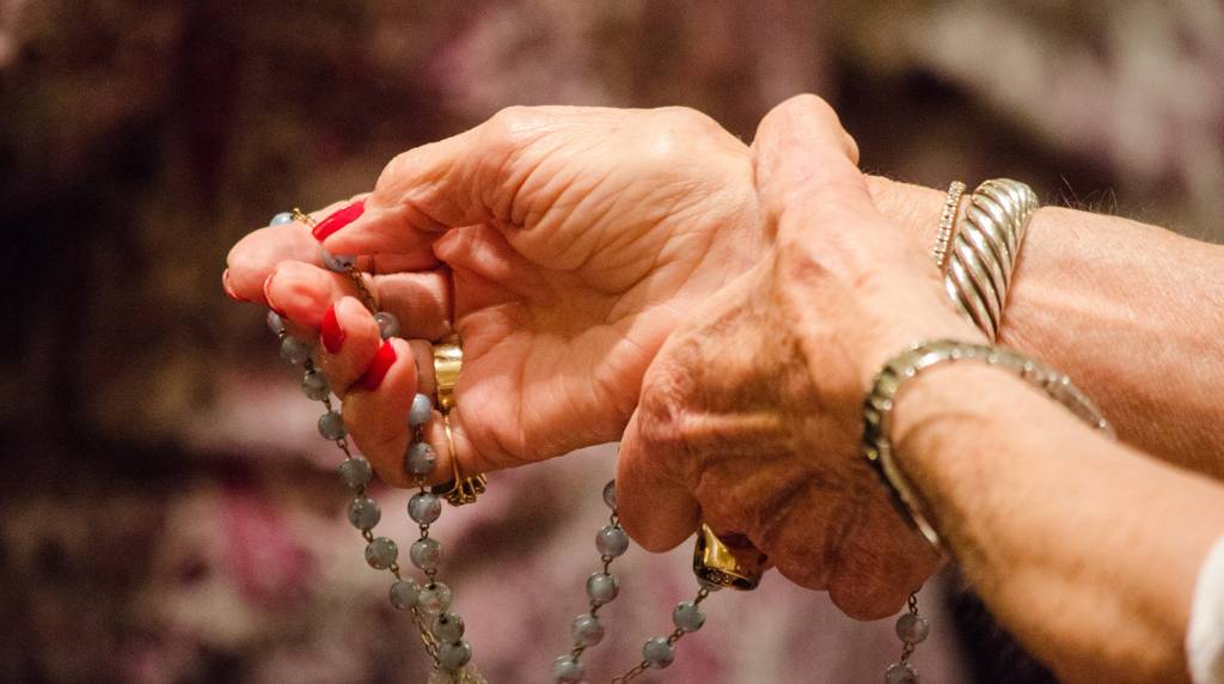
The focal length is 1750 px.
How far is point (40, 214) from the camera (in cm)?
63.2
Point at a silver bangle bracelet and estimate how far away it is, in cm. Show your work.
Pixel: (934, 358)
Edges: (863, 451), (1050, 367)
Apparent size = sqrt((1050 - 863)^2 + (451 - 367)^2) = 205 px
Physical size ≈ 5.2 cm
Depth = focal length * physical size / apparent size = 1750 * 5.2 / 205 = 44.4 cm
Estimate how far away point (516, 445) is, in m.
0.612
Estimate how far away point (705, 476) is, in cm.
55.2
